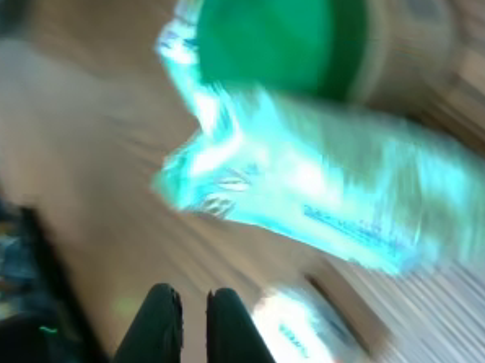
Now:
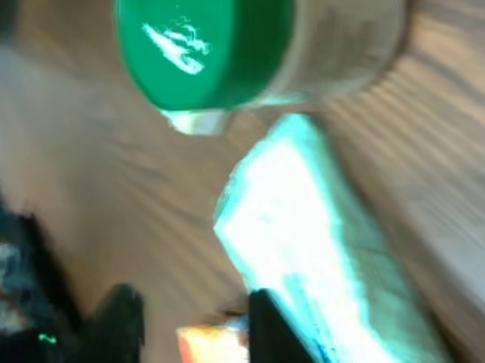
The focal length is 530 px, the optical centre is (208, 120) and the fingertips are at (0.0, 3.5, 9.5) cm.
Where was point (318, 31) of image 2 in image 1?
[392, 61]
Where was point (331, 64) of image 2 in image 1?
[394, 90]
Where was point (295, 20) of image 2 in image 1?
[372, 49]
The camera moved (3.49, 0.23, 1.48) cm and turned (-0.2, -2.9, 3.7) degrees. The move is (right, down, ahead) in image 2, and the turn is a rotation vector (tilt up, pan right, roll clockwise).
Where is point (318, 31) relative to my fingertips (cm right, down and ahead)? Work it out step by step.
Same point in image 1: (392, 61)
Lens distortion: small
With the camera's turn undone = (392, 61) rotated by (0.2, 2.9, -3.7) degrees = (418, 45)
Disparity in x = 418 - 318 = 100 px
Pixels from centre = 418 - 208 = 210 px
Depth = (focal length * move right - pixels from centre * move ahead) / disparity = (530 * 3.49 - 210 * 1.48) / 100 = (1849.7 - 310.8) / 100 = 1538.9 / 100 = 15.4 cm
Right of the camera = (x - centre x) * depth / focal length = (318 - 208) * 15.4 / 530 = 3.2 cm
Down from the camera = (y - centre y) * depth / focal length = (31 - 120) * 15.4 / 530 = -2.6 cm
From the fingertips = (right, down, depth) - fingertips = (3.2, -2.6, 15.4) - (0.0, 3.5, 9.5) = (3.2, -6.1, 5.9) cm
Between the fingers? no
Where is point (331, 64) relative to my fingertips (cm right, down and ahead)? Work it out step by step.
Same point in image 1: (394, 90)
Lens distortion: small
With the camera's turn undone = (394, 90) rotated by (0.2, 2.9, -3.7) degrees = (422, 74)
Disparity in x = 422 - 331 = 91 px
Pixels from centre = 422 - 208 = 214 px
Depth = (focal length * move right - pixels from centre * move ahead) / disparity = (530 * 3.49 - 214 * 1.48) / 91 = (1849.7 - 316.72) / 91 = 1532.98 / 91 = 16.8 cm
Right of the camera = (x - centre x) * depth / focal length = (331 - 208) * 16.8 / 530 = 3.9 cm
Down from the camera = (y - centre y) * depth / focal length = (64 - 120) * 16.8 / 530 = -1.8 cm
From the fingertips = (right, down, depth) - fingertips = (3.9, -1.8, 16.8) - (0.0, 3.5, 9.5) = (3.9, -5.3, 7.3) cm
Between the fingers? no
